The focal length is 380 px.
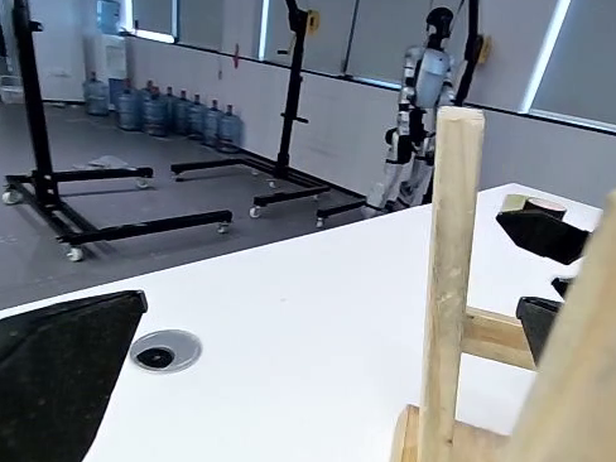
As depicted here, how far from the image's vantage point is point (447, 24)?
2059 millimetres

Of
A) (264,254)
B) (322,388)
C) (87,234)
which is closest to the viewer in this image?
(322,388)

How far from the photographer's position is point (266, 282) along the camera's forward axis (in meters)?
0.478

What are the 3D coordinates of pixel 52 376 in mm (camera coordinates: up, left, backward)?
(-24, 41, -63)

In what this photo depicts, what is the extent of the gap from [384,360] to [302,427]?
0.392 feet

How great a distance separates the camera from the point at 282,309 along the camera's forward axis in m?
0.426

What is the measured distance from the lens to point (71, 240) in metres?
1.956

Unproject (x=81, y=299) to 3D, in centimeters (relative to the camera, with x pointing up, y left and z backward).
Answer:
(-1.4, 4.4, -7.8)

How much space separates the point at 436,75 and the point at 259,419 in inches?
86.78

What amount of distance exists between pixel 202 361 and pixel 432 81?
215.6 cm

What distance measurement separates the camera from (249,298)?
439 millimetres

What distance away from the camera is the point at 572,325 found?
0.221 ft

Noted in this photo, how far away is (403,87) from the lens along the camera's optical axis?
2138 millimetres

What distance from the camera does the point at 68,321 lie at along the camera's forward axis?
2.77 inches

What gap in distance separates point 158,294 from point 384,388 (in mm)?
259

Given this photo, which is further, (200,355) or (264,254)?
(264,254)

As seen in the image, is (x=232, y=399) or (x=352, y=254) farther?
(x=352, y=254)

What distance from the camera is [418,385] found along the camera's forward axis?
33.7 cm

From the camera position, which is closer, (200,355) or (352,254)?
(200,355)

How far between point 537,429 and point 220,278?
0.429 metres

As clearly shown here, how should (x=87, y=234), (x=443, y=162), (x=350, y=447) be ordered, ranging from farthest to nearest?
(x=87, y=234)
(x=350, y=447)
(x=443, y=162)

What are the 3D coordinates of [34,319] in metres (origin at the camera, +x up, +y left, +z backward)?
(-0.015, 0.045, -0.067)

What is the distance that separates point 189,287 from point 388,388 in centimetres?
24.9
